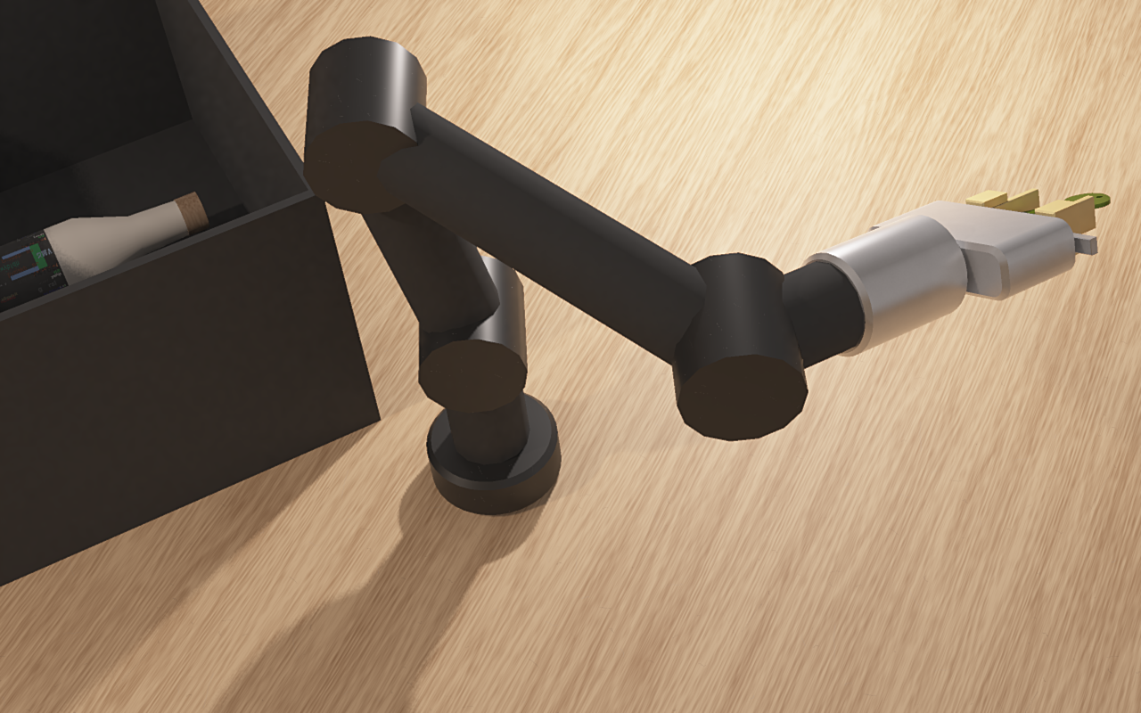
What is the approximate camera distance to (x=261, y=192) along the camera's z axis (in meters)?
1.339

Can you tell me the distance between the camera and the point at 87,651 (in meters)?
1.189

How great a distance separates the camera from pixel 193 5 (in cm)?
128.5

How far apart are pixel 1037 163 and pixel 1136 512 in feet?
1.122

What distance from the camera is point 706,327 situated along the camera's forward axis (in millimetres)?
945

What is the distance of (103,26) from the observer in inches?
57.00

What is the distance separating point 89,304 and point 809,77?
66.5 centimetres

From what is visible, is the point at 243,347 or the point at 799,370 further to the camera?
the point at 243,347

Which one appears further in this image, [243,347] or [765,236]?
[765,236]

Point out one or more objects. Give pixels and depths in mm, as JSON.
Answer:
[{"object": "bottle", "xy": [90, 248], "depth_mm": 1370}]

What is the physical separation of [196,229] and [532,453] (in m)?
0.364

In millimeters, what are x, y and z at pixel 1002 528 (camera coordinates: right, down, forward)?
(281, 112, 1189)

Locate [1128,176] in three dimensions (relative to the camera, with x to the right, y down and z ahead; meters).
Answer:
(0.428, -0.138, 1.400)

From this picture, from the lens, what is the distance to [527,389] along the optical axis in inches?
51.51

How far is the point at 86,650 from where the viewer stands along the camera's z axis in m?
1.189

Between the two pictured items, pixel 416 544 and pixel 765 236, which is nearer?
pixel 416 544

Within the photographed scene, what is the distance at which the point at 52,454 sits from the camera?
1.175 m

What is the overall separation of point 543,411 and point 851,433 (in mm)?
212
